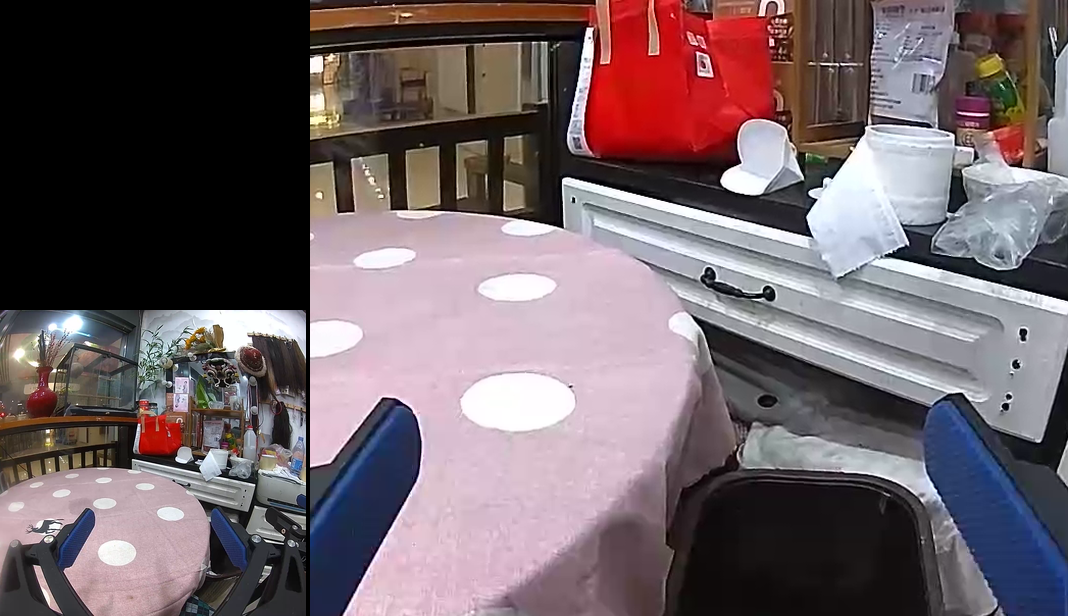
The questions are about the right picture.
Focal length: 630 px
[request] How far is the white tub near (909,171) located from the red bag near (674,79)?
A. 37.0 cm B. 144.1 cm C. 73.1 cm D. 284.3 cm
[reply] A. 37.0 cm
[request] the camera and the spot at (357,172) more than 100 cm apart?
A. No B. Yes
[reply] B. Yes
[request] distance from camera to the white cabinet near (879,313)?
A. 41.8 cm B. 99.6 cm C. 64.5 cm D. 27.1 cm
[reply] C. 64.5 cm
[request] When you look at this picture and think about how far things are from the camera, which would you say is nearer, the dark trash bin near (909,599) or the red bag near (674,79)?
A. the dark trash bin B. the red bag
[reply] A. the dark trash bin
[request] Any idea how far the spot at (466,193) is from the white cabinet near (879,313)?
A. 68.5 cm B. 122.4 cm C. 38.3 cm
[reply] B. 122.4 cm
[request] How far from the camera would you say the white tub near (909,171) is?
A. 61.2 cm B. 100.0 cm C. 163.2 cm D. 37.5 cm
[reply] A. 61.2 cm
[request] Tell me the distance from the viewpoint to the spot at (494,187).
A. 159.3 cm B. 96.5 cm C. 262.9 cm D. 58.4 cm
[reply] A. 159.3 cm
[request] The spot at (851,29) further away than the spot at (1038,25)?
A. Yes B. No
[reply] A. Yes
